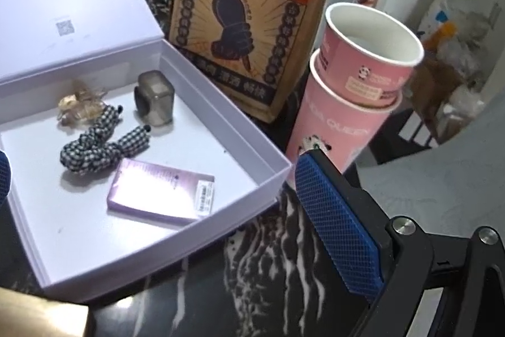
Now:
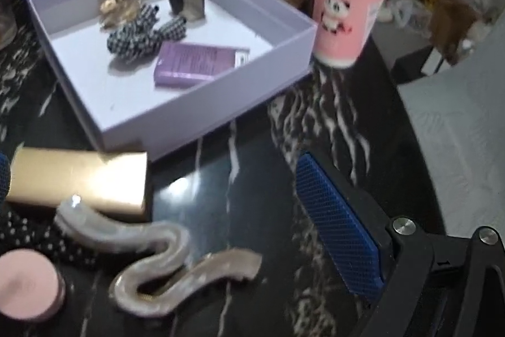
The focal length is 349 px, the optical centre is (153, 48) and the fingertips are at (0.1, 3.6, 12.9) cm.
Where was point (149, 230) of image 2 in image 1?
out of view
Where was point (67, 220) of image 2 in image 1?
out of view
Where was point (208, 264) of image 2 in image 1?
out of view
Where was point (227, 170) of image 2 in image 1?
[171, 313]
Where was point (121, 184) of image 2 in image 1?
[60, 336]
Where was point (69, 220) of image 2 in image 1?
out of view
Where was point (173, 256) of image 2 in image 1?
out of view
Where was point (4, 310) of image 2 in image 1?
out of view
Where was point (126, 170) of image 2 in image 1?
[66, 321]
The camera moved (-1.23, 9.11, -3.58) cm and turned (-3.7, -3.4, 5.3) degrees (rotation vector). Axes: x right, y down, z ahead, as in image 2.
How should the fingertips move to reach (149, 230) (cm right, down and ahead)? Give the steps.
Same point in image 1: out of view, so can't triangulate
Depth by eye ≈ 17.6 cm
Right of the camera ≈ -0.2 cm
Down from the camera ≈ 10.2 cm
Offset = (right, down, depth) - fingertips = (-0.2, 10.2, 17.6) - (0.1, 3.6, 12.9) = (-0.3, 6.6, 4.7) cm
Would closing now pinch that exact spot? no
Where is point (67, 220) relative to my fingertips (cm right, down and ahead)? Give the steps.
Same point in image 1: out of view, so can't triangulate
Depth by eye ≈ 17.5 cm
Right of the camera ≈ -4.8 cm
Down from the camera ≈ 9.7 cm
Offset = (right, down, depth) - fingertips = (-4.8, 9.7, 17.5) - (0.1, 3.6, 12.9) = (-4.9, 6.1, 4.6) cm
Would closing now pinch that exact spot? no
